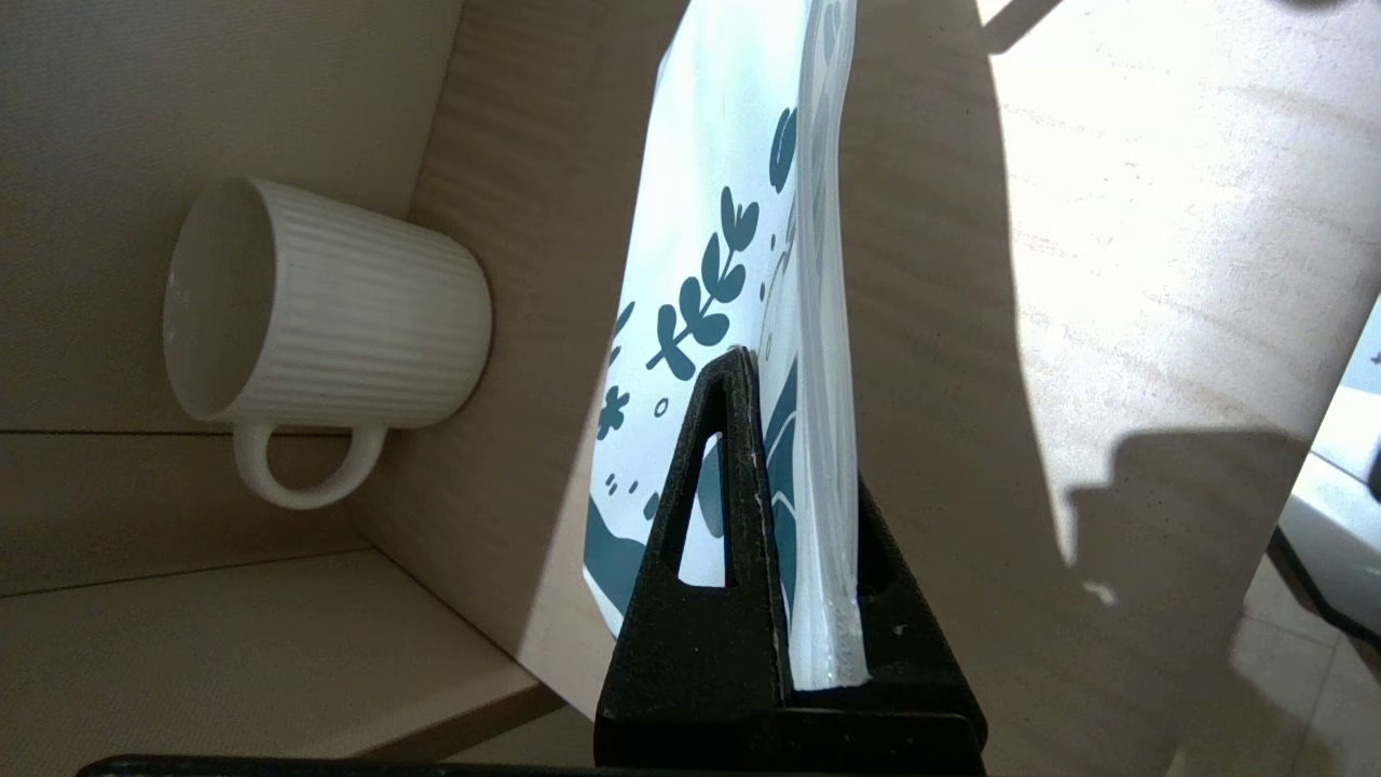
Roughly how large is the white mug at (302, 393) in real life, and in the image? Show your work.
True size ≈ 12.2 cm
Opposite edges: (270, 501), (359, 208)
Apparent size = sqrt((359 - 270)^2 + (501 - 208)^2) = 306 px
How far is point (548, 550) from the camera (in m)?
0.291
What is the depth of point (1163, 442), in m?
0.174
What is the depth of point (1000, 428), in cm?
19.3
